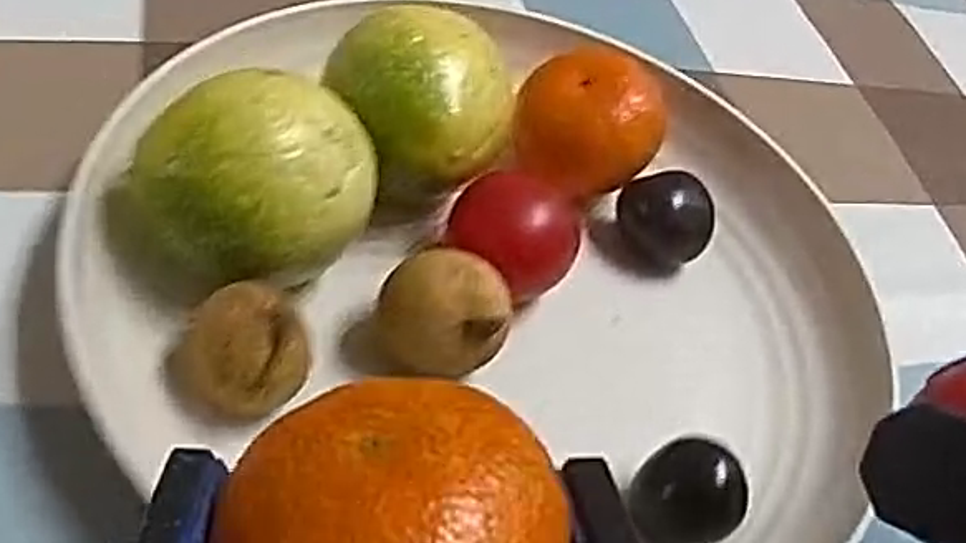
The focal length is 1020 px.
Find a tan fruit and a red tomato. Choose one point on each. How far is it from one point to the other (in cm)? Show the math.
Tan fruit: at (448, 310), depth ≈ 24.2 cm
Red tomato: at (512, 221), depth ≈ 26.3 cm
Gap across the image ≈ 2.8 cm
Depth gap = 26.3 − 24.2 = 2.1 cm
Straight-line distance = √(gap across the image² + depth gap²) = √(2.8² + 2.1²) = 3.5 cm
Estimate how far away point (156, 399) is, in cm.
23.7
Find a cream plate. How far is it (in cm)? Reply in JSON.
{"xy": [761, 348], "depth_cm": 28.8}
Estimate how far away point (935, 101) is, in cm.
41.8
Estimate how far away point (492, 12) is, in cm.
33.3
